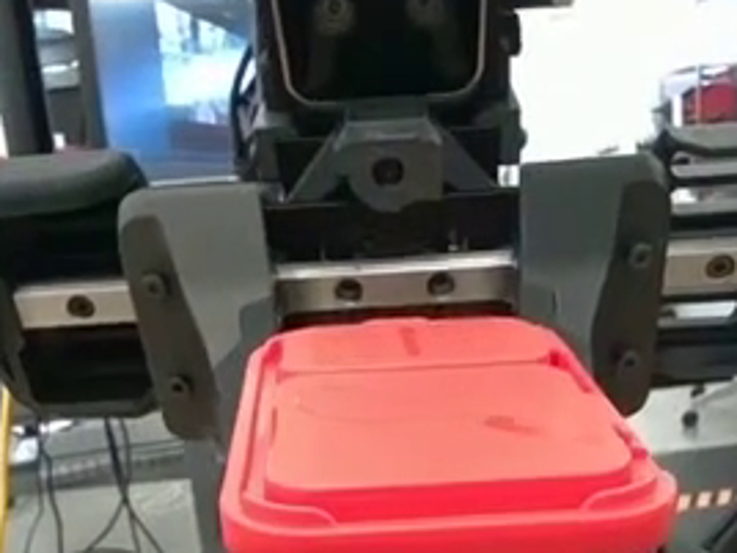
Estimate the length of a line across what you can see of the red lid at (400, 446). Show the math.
Actual span ≈ 4.3 cm
Opposite edges: (232, 456), (635, 434)
Span in the image = √((635 - 232)² + (456 - 434)²) = 404 px
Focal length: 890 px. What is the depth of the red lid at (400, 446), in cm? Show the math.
Depth = focal length × actual span / span in the image = 890 × 4.3 / 404 = 9.5 cm
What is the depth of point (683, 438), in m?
3.220
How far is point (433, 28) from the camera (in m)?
0.184
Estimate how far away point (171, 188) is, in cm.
16.9
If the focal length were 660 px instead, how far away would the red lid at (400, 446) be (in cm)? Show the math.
Depth = focal length × actual span / span in the image = 660 × 4.3 / 404 = 7.0 cm
